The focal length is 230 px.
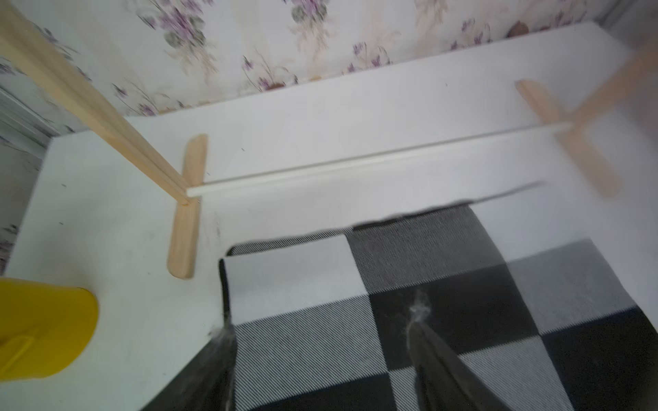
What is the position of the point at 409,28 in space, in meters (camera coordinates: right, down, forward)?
(0.167, -0.320, 0.451)

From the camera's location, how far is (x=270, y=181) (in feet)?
1.17

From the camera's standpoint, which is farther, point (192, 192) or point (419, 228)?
point (192, 192)

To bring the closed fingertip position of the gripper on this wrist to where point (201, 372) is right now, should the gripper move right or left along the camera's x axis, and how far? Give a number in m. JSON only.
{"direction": "left", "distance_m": 0.037}

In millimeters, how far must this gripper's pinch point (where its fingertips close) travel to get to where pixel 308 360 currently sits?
187

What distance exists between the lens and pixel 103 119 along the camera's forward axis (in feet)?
0.69

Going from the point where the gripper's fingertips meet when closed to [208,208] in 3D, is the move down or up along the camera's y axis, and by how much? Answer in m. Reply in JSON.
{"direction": "up", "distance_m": 0.043}

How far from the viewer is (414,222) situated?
306mm

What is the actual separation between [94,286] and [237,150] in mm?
258

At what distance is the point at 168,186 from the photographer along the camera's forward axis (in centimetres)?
29.6

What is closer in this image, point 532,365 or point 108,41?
point 532,365

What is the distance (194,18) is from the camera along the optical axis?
0.37 m

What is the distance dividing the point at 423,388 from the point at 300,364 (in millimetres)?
200

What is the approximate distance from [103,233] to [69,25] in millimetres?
291

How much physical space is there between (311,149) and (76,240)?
366mm

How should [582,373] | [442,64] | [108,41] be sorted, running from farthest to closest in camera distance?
1. [442,64]
2. [108,41]
3. [582,373]

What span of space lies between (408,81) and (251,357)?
1.581 ft

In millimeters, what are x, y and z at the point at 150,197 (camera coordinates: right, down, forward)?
(-269, -8, 357)

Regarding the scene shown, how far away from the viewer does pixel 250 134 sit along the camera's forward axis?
0.40 meters

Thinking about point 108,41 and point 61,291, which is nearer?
point 61,291

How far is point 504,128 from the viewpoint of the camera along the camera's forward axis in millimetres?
376

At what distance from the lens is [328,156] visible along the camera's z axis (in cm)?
37.3

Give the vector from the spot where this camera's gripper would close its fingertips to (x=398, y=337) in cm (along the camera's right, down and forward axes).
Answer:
(8.0, 8.7, 15.6)

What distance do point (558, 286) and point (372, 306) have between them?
8.43 inches

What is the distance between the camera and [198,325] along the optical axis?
0.906ft

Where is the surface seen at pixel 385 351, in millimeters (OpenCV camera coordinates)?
(65, 149, 247)

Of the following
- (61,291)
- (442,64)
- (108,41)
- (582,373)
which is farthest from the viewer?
(442,64)
